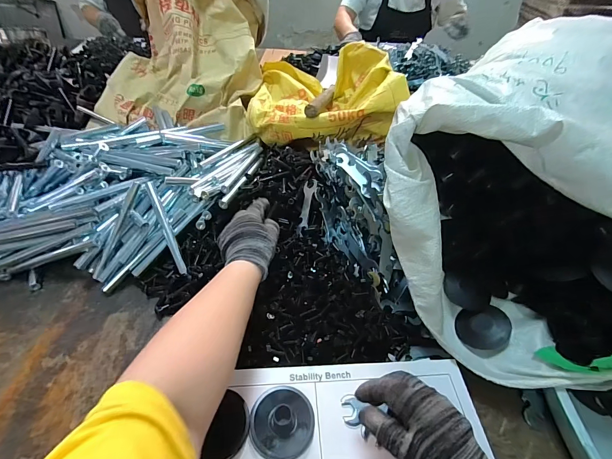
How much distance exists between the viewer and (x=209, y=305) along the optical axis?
0.309m

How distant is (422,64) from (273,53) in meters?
0.797

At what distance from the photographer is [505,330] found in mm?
432

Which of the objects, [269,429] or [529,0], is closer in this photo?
[269,429]

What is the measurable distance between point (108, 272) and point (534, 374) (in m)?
0.630

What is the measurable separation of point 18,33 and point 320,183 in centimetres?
129.4

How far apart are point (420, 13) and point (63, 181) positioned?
157.0 cm

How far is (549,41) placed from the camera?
52.0 cm

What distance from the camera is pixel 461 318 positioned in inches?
18.55

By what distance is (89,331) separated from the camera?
0.464 m

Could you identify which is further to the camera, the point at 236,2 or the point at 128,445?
the point at 236,2

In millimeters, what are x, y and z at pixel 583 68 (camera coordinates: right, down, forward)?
(400, -231, 450)

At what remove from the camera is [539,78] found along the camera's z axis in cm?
44.6

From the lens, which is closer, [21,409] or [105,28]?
[21,409]

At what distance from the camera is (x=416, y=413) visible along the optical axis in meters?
0.269

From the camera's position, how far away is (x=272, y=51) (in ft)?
4.654

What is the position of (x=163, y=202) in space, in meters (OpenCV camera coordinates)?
(-0.253, -0.048, 0.558)

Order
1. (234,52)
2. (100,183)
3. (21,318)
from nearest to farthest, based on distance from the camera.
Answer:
(21,318), (100,183), (234,52)

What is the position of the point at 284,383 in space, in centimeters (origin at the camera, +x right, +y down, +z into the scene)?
(-2.6, 19.2, 38.9)

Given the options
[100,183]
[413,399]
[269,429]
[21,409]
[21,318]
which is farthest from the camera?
[100,183]

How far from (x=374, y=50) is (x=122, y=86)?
0.589m

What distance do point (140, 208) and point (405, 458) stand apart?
52.2 cm

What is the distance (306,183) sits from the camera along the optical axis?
52.2 centimetres
